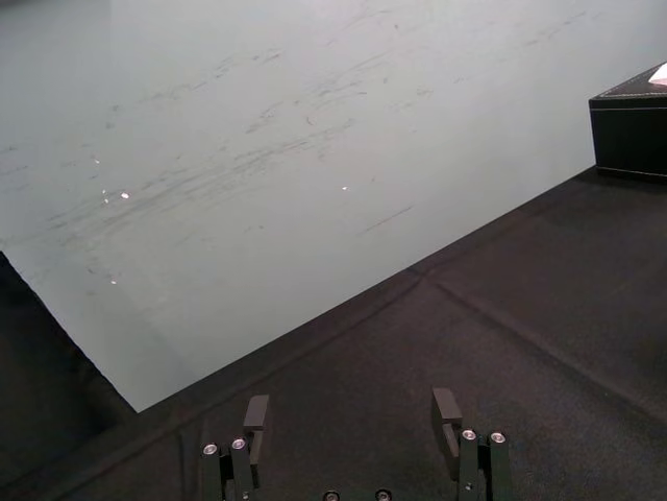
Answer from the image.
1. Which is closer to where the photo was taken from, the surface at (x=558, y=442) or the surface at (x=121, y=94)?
surface at (x=558, y=442)
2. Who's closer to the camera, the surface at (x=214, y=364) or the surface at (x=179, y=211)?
surface at (x=179, y=211)
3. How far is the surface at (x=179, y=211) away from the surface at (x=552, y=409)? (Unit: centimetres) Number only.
55.1
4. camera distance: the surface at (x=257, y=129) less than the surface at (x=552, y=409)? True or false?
False.
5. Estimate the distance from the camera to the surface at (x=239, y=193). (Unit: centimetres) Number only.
65.3
